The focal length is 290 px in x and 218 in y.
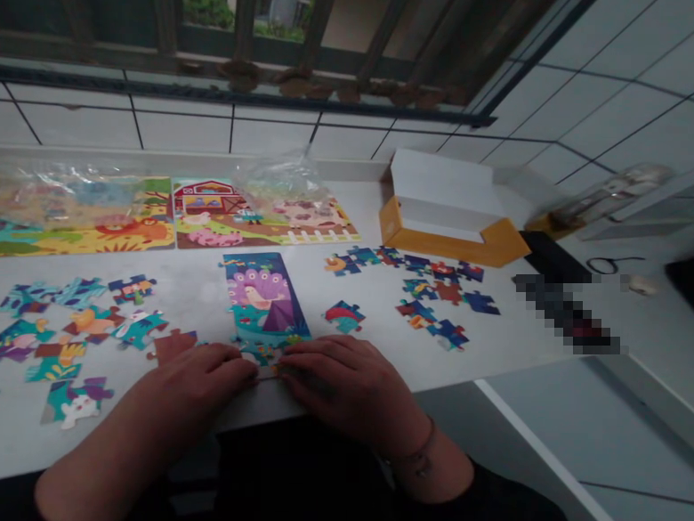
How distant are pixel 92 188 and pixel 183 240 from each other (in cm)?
20.2

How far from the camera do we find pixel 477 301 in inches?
19.91

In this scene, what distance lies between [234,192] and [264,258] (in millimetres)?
203

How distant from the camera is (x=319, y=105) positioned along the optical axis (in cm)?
47.7

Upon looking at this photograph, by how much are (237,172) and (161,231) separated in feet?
0.642

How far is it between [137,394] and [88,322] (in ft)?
0.461

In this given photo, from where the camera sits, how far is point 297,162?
21.07 inches

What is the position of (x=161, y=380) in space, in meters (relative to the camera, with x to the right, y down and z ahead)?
(-0.143, 0.127, 0.194)

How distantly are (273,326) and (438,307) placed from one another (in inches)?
9.90

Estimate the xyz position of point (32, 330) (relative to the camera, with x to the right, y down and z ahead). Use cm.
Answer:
(-32.1, 9.7, 22.1)

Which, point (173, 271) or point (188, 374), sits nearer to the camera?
point (188, 374)

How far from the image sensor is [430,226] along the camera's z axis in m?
0.621

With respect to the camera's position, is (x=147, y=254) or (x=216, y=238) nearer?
(x=147, y=254)

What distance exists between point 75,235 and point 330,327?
387 mm

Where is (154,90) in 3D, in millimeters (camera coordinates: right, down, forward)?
(-267, -322, 350)

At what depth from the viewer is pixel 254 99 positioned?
0.425 m

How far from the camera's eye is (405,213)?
1.959 ft

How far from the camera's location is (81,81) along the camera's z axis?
1.001 feet

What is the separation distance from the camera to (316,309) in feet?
1.248

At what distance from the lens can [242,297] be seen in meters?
0.349

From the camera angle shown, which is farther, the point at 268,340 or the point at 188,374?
the point at 268,340
